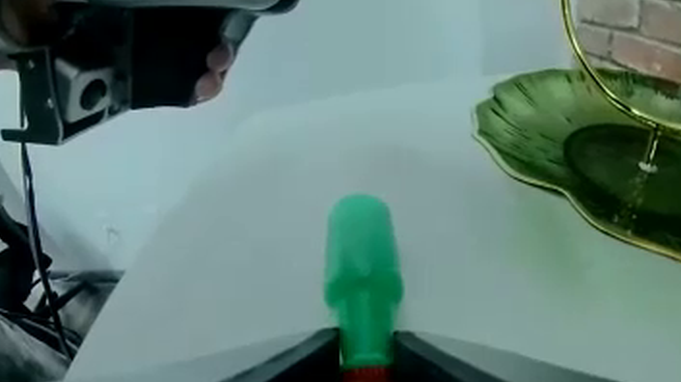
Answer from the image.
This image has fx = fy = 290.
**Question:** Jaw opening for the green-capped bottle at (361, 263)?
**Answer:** approx. 1.3 inches

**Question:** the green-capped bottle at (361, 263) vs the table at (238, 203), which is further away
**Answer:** the table

